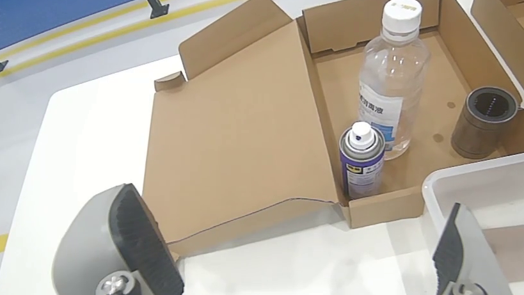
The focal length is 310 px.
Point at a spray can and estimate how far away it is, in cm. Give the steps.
Position in the image: (361, 143)
Opposite edges: (341, 161), (383, 157)
Size in pixels = sqrt((383 - 341)**2 + (161 - 157)**2) = 42 px
True size ~ 4.0 cm
Depth = focal length * true size / size in pixels = 310 * 4.0 / 42 = 29.5 cm
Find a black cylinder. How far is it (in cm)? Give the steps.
Position in the image: (491, 108)
Opposite edges: (465, 157), (500, 88)
Size in pixels = sqrt((500 - 465)**2 + (157 - 88)**2) = 77 px
True size ~ 8.3 cm
Depth = focal length * true size / size in pixels = 310 * 8.3 / 77 = 33.4 cm
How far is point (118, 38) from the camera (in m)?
2.223
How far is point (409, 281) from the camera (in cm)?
32.0
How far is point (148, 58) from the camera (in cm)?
202.2
